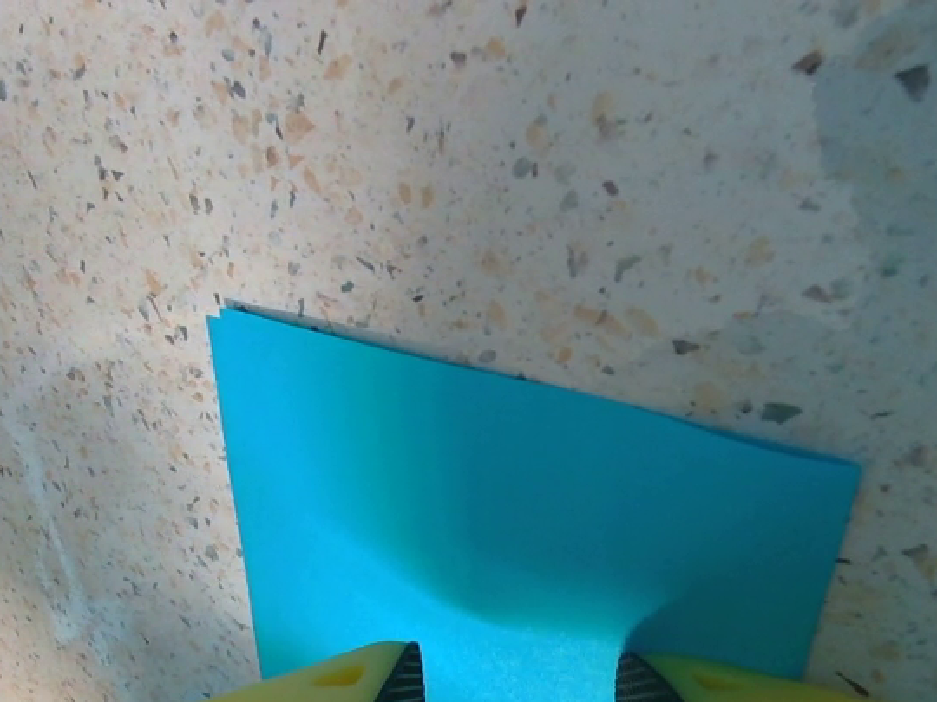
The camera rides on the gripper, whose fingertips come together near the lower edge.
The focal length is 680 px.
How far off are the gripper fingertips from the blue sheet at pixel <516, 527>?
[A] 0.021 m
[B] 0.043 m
A
